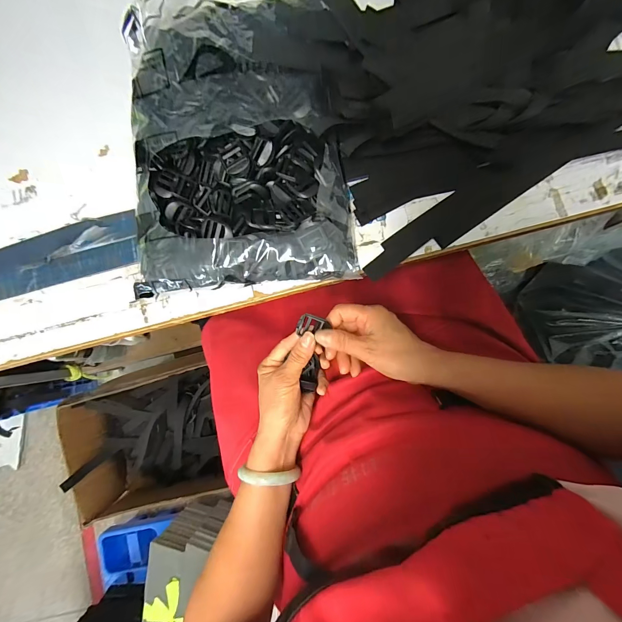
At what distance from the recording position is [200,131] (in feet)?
1.211

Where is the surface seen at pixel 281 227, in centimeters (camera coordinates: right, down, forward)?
(-3.4, -9.7, 35.5)

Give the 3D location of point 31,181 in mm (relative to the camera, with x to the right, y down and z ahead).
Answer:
(-402, -186, 444)

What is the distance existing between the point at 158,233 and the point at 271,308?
0.692 feet

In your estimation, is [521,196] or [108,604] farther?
[108,604]

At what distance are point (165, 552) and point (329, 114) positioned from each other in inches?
41.60

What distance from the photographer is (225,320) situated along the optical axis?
0.508 metres

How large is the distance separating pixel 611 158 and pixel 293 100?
39.3cm

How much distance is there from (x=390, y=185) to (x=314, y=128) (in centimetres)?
11.7

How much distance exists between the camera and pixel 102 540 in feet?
3.287

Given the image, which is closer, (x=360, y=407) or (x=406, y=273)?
(x=360, y=407)

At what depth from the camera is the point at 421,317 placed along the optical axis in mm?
424

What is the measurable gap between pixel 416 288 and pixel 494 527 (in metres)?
0.312

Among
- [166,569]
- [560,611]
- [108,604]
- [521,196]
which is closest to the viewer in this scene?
[560,611]

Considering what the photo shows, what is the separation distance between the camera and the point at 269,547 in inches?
12.40

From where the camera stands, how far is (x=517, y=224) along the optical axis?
1.231 feet

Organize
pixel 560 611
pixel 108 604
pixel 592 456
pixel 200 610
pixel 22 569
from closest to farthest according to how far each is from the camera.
pixel 560 611 < pixel 592 456 < pixel 200 610 < pixel 108 604 < pixel 22 569

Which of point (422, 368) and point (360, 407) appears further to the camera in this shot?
point (360, 407)

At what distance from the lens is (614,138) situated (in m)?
0.373

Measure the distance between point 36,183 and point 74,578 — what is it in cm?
141.3

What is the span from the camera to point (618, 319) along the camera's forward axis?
0.574m

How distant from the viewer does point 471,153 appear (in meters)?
0.374

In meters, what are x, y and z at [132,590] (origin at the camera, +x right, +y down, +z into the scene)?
(-0.559, 0.877, 0.952)
